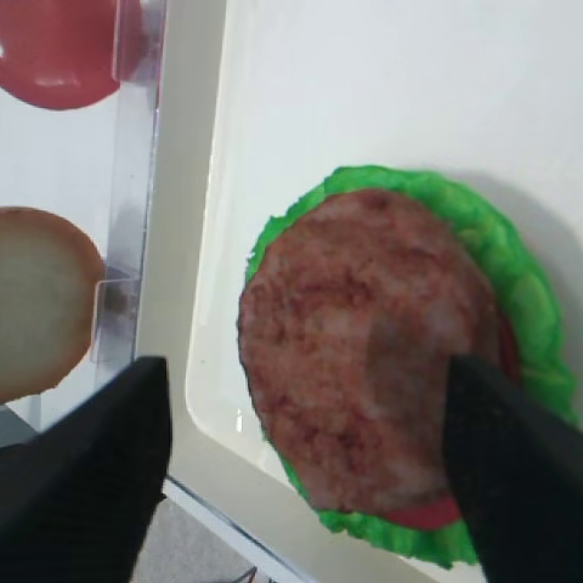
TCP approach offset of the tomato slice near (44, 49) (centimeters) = 15
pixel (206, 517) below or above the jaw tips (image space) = below
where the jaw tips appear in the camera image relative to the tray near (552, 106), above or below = below
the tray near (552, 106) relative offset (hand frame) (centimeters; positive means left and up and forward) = -7, +5, +7
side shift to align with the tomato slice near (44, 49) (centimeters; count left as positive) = +10
